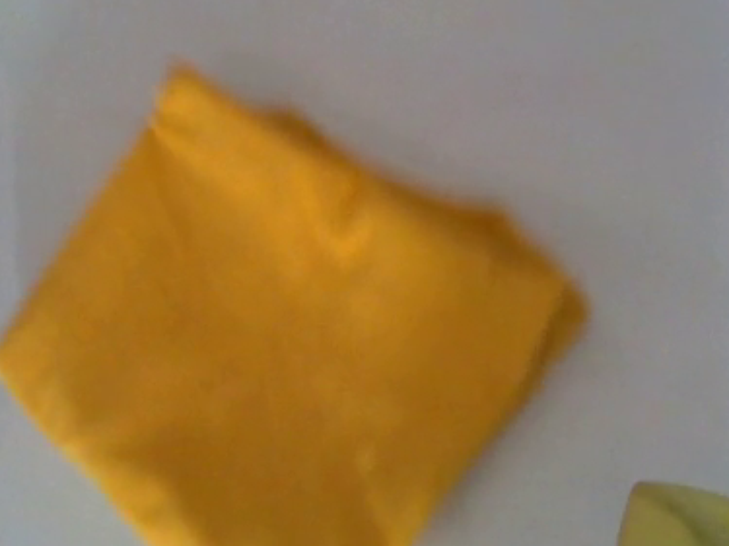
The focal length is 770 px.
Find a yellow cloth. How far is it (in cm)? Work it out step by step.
Pixel: (273, 342)
Edges: (135, 524), (391, 181)
Apparent span = √((391 − 135)² + (524 − 181)²) = 428 px
Actual span ≈ 20.3 cm
Depth = focal length × actual span ÷ apparent span = 770 × 20.3 ÷ 428 = 36.5 cm
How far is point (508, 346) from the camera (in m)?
0.336
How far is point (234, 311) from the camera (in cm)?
39.6
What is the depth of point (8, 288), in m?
0.473
